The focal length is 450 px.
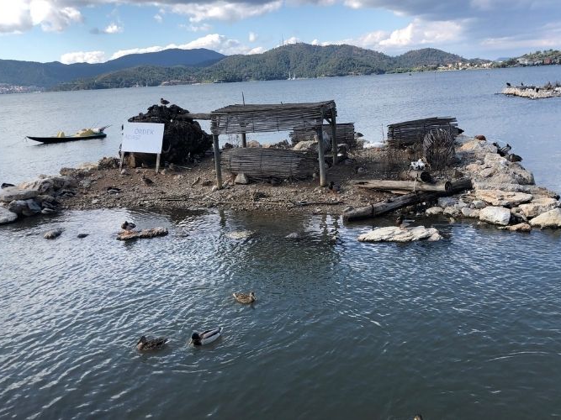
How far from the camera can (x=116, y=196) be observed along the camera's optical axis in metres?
29.9

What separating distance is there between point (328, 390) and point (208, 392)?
3.03 m

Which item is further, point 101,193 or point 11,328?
point 101,193

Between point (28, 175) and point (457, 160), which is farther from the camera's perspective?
point (28, 175)

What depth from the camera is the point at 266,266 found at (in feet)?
60.5

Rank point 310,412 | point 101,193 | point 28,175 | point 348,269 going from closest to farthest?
point 310,412, point 348,269, point 101,193, point 28,175

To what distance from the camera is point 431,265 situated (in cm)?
1747

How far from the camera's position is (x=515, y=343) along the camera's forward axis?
12.3 meters

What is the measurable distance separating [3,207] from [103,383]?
20332 millimetres

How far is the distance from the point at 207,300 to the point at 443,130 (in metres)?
23.2

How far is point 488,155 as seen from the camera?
3152cm

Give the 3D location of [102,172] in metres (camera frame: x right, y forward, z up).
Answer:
(-13.65, 35.05, 2.87)

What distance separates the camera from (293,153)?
2826cm

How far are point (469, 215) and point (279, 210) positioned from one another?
10061 mm

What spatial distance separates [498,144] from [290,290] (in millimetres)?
33394

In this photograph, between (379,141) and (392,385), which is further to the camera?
(379,141)

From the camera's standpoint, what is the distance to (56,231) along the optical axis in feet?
79.5

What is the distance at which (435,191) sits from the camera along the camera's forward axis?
23.7 m

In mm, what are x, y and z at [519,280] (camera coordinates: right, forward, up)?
(8507, 15636, -2530)

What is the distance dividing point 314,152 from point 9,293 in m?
19.4

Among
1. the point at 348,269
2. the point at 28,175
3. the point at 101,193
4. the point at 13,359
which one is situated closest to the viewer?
the point at 13,359

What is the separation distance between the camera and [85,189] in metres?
31.9

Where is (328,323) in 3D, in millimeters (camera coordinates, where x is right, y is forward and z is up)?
(1507, 14003, -3568)
